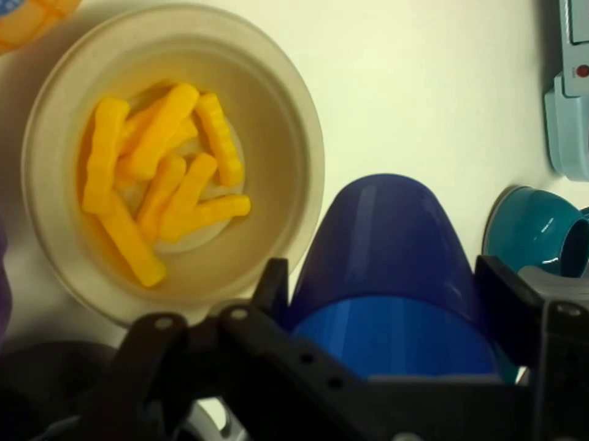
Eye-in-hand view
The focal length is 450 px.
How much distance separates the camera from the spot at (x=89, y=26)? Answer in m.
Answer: 0.204 meters from the camera.
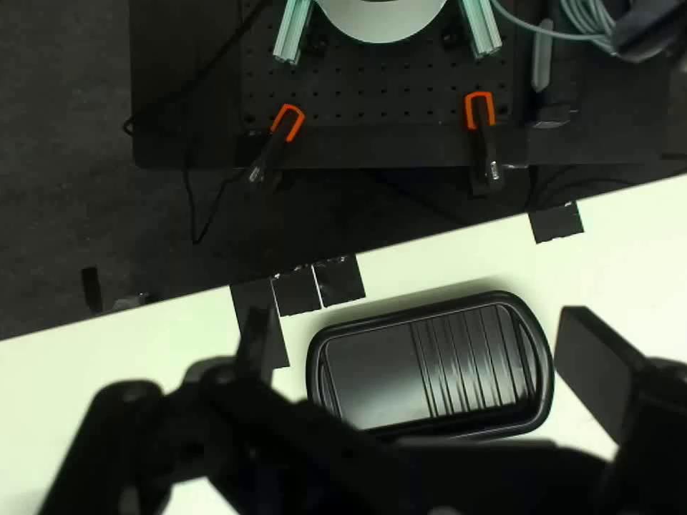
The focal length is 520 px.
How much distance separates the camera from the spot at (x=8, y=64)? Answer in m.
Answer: 1.496 meters from the camera.
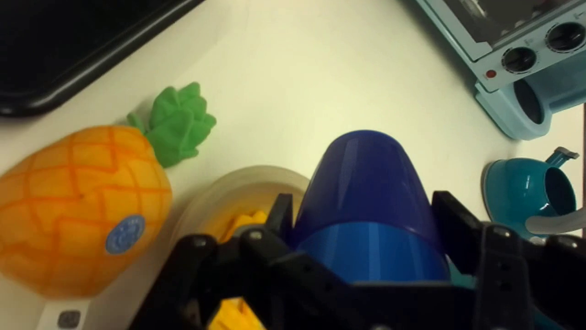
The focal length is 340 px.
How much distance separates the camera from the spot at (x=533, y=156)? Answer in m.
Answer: 0.580 meters from the camera.
